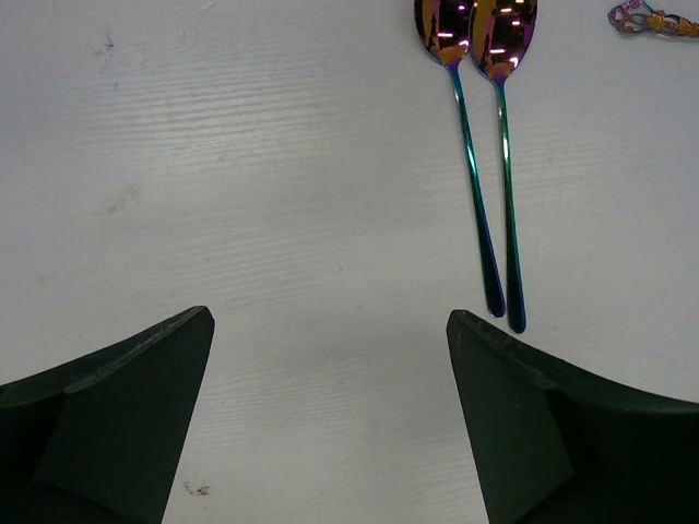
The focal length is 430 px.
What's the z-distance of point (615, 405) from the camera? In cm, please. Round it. 6 centimetres
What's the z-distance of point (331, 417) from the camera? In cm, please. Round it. 27 centimetres
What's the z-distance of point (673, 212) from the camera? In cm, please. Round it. 27 centimetres
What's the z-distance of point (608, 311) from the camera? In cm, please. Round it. 28 centimetres
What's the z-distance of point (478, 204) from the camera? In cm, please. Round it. 26 centimetres
